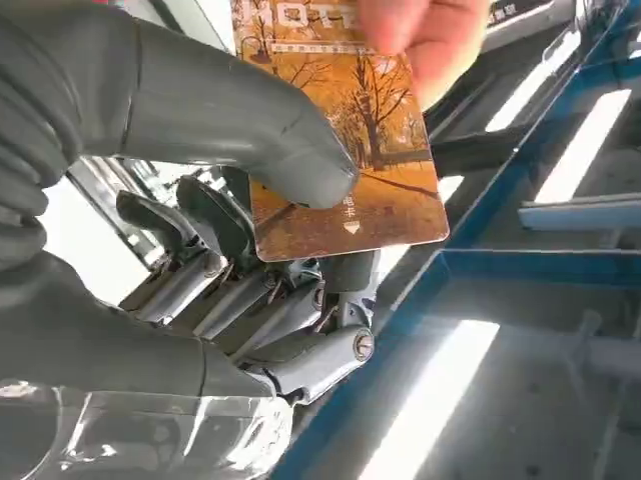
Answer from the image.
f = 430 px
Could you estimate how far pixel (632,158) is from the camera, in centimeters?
274.3 cm

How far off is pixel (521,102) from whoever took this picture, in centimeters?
353.2 cm

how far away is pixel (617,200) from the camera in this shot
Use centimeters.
208.3 cm

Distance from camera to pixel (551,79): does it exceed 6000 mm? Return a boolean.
False

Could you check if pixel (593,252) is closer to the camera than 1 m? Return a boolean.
False

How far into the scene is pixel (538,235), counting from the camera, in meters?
2.431 m

